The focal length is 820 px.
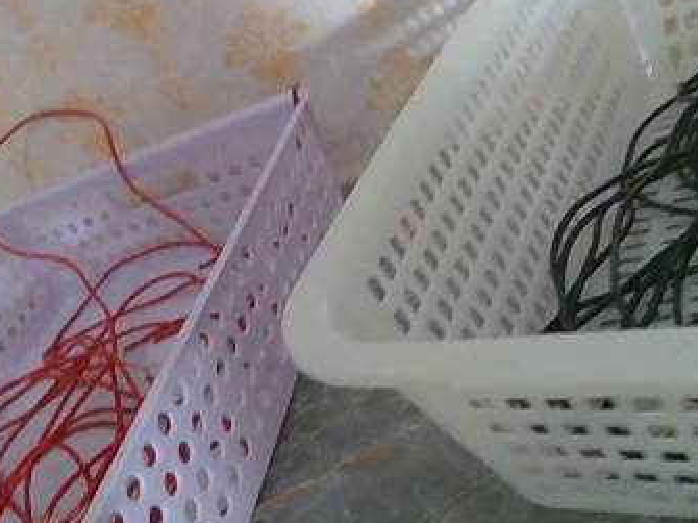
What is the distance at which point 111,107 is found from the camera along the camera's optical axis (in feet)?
1.846

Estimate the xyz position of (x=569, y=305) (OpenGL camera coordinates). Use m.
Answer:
(0.083, -0.017, -0.316)

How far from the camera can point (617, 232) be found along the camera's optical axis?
33.9cm

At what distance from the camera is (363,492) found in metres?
0.310

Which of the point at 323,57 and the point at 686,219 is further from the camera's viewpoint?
the point at 323,57

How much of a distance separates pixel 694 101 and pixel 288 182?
0.191 meters

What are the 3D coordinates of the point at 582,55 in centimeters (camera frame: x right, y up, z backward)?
(11.2, 9.8, -41.3)

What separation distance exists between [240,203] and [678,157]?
25.5 cm

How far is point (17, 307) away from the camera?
541 millimetres

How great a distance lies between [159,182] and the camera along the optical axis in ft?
1.695

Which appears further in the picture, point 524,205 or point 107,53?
point 107,53

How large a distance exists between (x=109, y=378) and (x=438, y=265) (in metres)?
0.243

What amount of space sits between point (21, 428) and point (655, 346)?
1.229 ft

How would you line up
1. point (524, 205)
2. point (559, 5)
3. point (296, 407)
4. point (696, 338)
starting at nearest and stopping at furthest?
point (696, 338) → point (524, 205) → point (296, 407) → point (559, 5)

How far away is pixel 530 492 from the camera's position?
0.254 meters

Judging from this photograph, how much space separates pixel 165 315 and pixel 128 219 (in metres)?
0.086

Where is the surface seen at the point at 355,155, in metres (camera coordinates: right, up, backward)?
(0.003, 0.070, -0.556)

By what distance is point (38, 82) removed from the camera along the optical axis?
55.9cm

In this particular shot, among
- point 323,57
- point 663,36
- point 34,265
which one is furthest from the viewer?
point 34,265

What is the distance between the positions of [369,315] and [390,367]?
0.052m

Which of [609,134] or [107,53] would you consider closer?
[609,134]

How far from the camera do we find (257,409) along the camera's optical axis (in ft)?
1.115

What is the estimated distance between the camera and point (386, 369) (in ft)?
0.633
